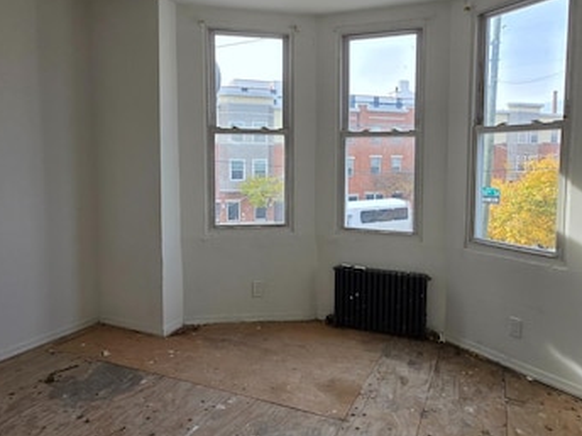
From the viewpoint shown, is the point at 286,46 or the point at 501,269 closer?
the point at 501,269

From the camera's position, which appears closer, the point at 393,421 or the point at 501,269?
the point at 393,421

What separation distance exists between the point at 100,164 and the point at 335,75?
199 centimetres

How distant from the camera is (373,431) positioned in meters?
2.19

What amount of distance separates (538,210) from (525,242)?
23cm

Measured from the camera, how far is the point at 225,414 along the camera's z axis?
241cm

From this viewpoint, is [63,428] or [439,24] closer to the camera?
[63,428]

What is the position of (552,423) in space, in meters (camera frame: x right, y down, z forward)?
(1.35, 1.05, 2.18)

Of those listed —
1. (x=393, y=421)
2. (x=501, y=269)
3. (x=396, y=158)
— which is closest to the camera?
(x=393, y=421)

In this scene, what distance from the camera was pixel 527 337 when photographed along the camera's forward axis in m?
2.65

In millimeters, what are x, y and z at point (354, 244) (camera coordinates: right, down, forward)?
(536, 203, 3522)

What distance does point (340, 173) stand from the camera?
3.49 metres

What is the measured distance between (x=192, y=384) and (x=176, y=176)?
153 centimetres

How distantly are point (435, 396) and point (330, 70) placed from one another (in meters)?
2.44

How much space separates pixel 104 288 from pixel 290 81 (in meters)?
2.26

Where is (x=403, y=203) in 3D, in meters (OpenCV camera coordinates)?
(0.90, -0.12, 3.33)

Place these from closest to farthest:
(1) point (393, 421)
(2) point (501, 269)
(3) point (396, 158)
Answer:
(1) point (393, 421), (2) point (501, 269), (3) point (396, 158)

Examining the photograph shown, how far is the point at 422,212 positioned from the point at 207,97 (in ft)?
6.28

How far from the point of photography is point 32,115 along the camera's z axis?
10.3 ft

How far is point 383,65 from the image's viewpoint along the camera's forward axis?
3276 mm

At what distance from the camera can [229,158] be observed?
3.55 m

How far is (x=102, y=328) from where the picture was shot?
364cm

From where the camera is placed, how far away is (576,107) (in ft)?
7.43
